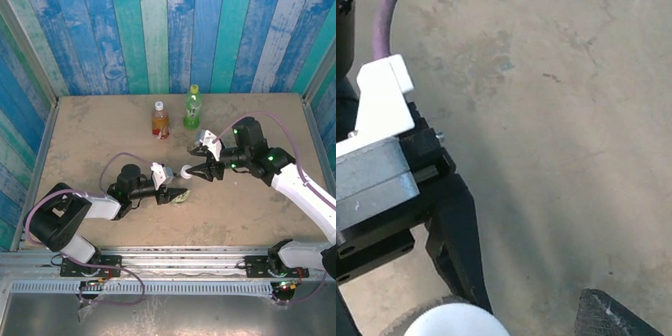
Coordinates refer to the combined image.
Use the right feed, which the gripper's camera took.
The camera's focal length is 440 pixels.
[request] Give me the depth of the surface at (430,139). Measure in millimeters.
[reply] 163 millimeters.
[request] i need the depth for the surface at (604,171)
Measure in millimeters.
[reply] 438 millimeters.
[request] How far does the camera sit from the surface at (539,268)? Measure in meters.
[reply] 0.374 meters.
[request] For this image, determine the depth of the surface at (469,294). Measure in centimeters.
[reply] 21.1 centimeters.
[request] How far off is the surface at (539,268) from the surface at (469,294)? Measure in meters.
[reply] 0.171 meters.
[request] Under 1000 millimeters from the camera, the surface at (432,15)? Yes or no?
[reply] Yes.
